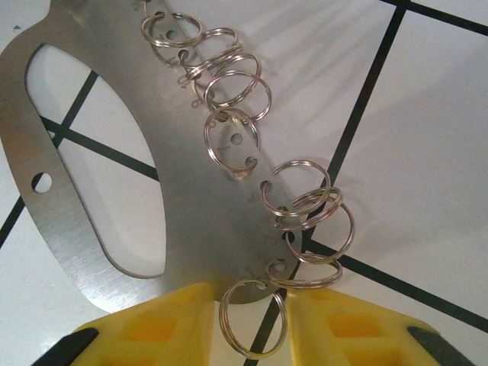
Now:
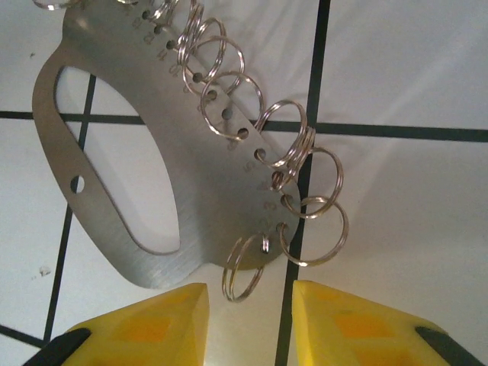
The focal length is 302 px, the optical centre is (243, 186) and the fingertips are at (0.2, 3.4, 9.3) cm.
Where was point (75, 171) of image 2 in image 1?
[42, 167]
